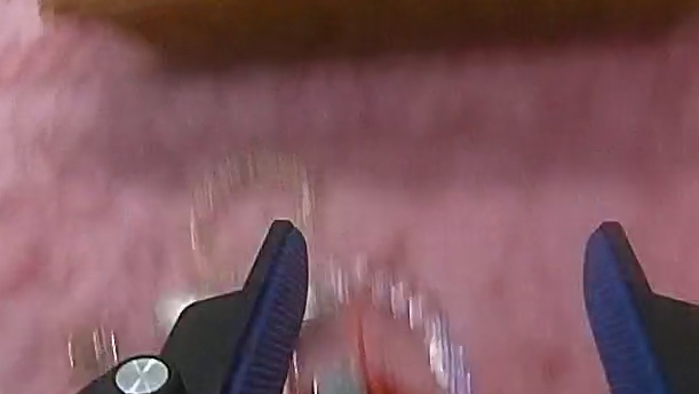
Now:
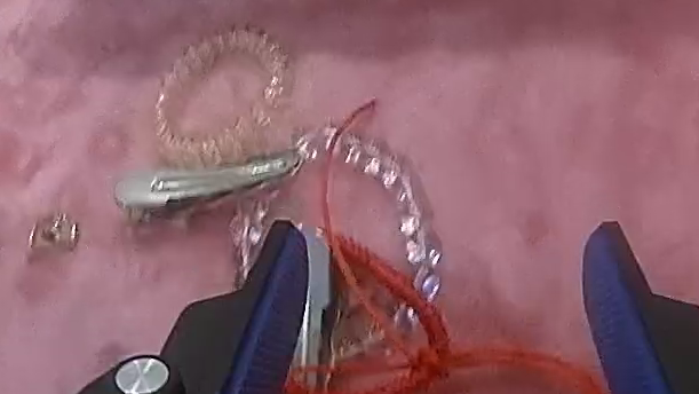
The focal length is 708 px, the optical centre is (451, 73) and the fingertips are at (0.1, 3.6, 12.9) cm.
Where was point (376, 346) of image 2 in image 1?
out of view
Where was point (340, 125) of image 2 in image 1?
[370, 257]
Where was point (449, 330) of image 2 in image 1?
out of view
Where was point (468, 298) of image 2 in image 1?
out of view
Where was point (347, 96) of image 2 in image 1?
[376, 227]
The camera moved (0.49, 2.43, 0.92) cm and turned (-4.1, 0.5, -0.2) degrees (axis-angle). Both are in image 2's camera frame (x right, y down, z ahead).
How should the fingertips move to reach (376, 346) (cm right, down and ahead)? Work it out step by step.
In image 1: out of view, so can't triangulate
Estimated depth ≈ 14.1 cm
Right of the camera ≈ -1.6 cm
Down from the camera ≈ 5.7 cm
Offset = (right, down, depth) - fingertips = (-1.6, 5.7, 14.1) - (0.1, 3.6, 12.9) = (-1.7, 2.1, 1.2) cm
Would closing now pinch that exact spot? no
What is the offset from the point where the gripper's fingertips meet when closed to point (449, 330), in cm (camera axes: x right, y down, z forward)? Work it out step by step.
In image 1: out of view, so can't triangulate
Estimated depth ≈ 14.0 cm
Right of the camera ≈ 0.0 cm
Down from the camera ≈ 5.3 cm
Offset = (right, down, depth) - fingertips = (0.0, 5.3, 14.0) - (0.1, 3.6, 12.9) = (-0.1, 1.7, 1.1) cm
Would closing now pinch that exact spot? no
